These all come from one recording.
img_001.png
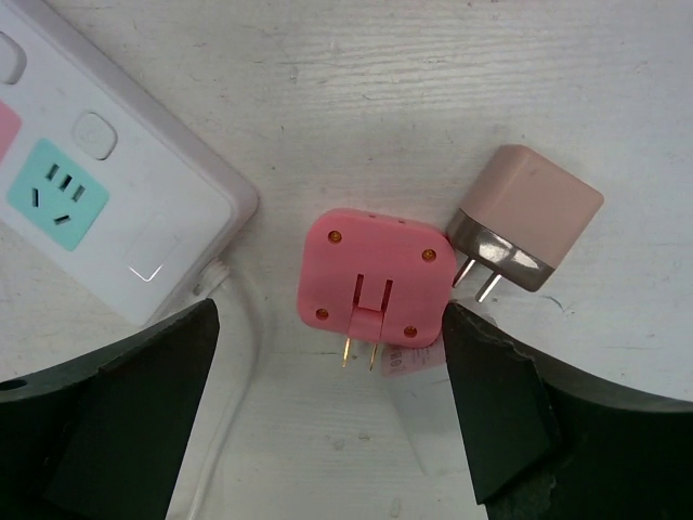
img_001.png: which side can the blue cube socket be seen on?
Left.

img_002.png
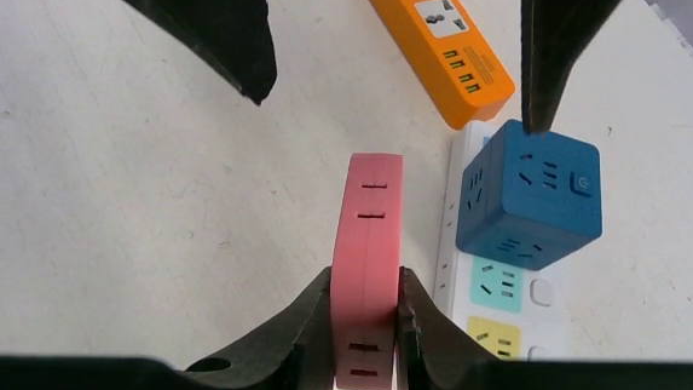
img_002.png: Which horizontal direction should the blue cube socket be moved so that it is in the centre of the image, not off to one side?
Left.

